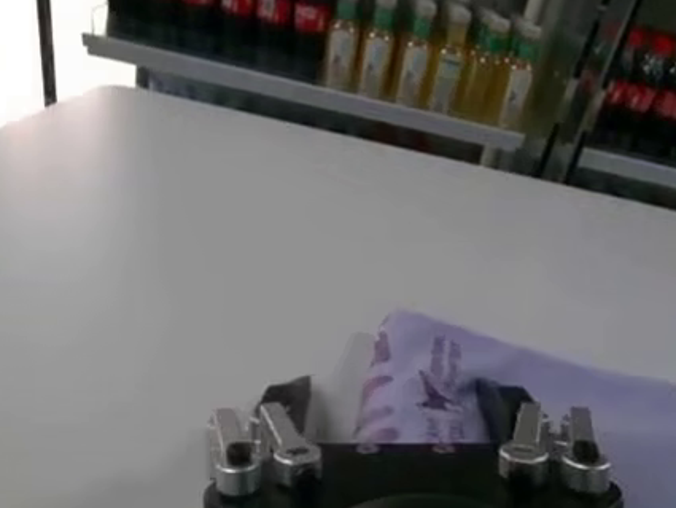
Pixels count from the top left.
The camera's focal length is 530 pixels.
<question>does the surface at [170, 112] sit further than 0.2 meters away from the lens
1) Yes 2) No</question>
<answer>1) Yes</answer>
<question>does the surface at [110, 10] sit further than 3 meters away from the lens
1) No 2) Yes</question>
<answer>1) No</answer>
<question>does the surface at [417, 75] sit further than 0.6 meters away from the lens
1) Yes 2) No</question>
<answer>1) Yes</answer>
